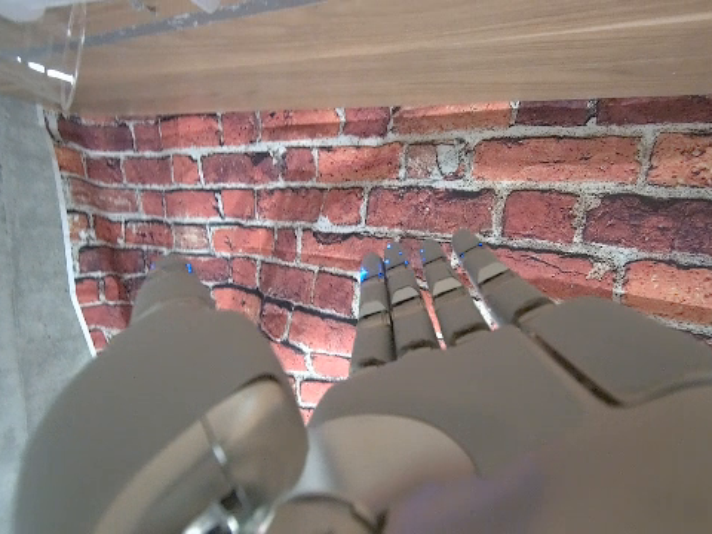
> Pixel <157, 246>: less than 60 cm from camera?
No
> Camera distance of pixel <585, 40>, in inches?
11.6
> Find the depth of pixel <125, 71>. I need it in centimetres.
50.1
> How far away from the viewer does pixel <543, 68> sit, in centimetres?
35.3
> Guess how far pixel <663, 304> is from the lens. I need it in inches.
14.2
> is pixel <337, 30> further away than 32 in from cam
No
